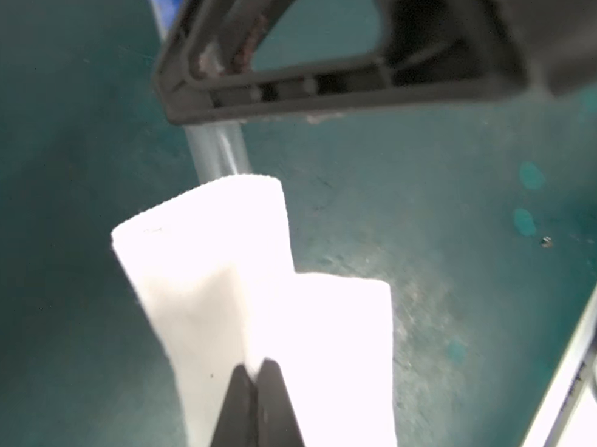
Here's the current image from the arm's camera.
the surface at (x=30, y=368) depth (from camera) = 7.1 inches
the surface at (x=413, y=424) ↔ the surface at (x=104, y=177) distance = 7.8 inches
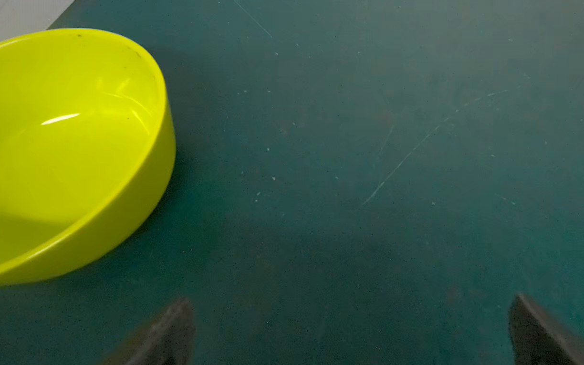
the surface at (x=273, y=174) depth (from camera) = 7.2 inches
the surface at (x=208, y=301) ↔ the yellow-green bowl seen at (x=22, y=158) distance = 5.0 inches
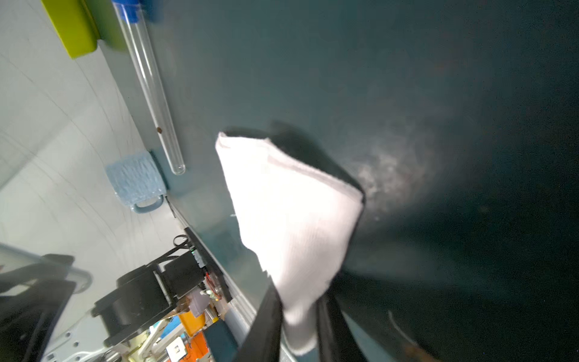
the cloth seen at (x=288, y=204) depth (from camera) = 3.4 inches
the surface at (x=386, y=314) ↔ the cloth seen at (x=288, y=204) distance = 2.1 inches
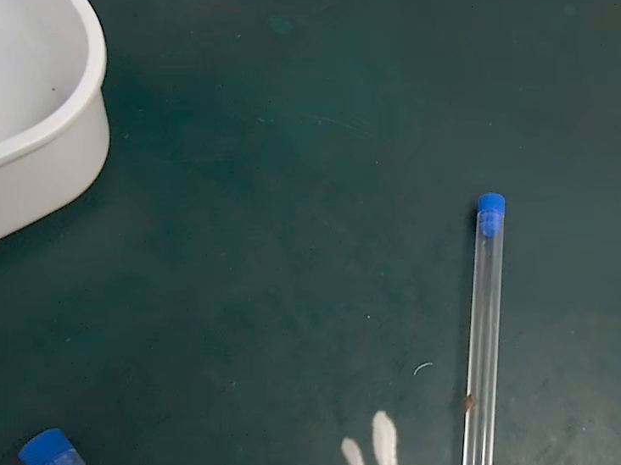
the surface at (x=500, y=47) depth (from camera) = 15.0 inches
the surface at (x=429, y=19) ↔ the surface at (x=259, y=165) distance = 6.1 inches
